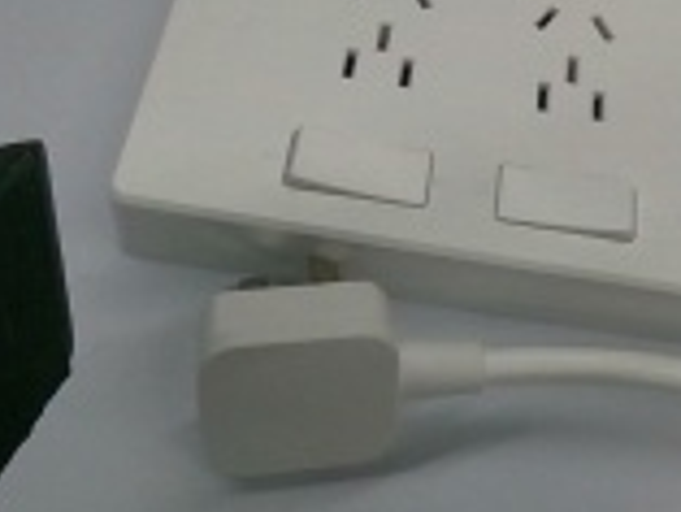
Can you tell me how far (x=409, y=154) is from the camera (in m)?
0.20

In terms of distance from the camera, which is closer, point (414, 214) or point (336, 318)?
point (336, 318)

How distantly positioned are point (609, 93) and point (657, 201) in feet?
0.10

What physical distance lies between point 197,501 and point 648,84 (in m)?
0.13

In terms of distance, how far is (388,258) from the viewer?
0.19 metres

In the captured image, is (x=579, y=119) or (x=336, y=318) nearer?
(x=336, y=318)

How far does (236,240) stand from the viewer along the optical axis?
7.83 inches

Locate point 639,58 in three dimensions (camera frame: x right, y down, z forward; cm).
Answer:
(7.0, -4.6, 21.2)

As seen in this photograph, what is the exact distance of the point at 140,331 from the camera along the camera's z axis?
8.13 inches

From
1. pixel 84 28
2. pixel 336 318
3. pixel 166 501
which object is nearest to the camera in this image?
pixel 336 318

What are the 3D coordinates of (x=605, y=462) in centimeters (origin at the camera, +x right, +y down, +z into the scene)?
(5.6, 4.3, 19.6)

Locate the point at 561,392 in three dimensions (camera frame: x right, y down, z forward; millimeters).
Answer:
(48, 29, 202)

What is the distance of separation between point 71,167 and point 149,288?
36mm

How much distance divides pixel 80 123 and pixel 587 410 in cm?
13.3

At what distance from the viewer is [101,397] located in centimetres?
20.0

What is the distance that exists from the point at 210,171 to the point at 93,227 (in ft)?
0.12

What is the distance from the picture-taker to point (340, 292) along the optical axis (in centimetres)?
17.6

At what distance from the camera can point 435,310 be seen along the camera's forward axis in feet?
0.68

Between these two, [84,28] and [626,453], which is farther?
[84,28]

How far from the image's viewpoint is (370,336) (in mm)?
168

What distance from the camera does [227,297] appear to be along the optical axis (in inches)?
6.96

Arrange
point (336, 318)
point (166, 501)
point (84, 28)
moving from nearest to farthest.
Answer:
point (336, 318) → point (166, 501) → point (84, 28)
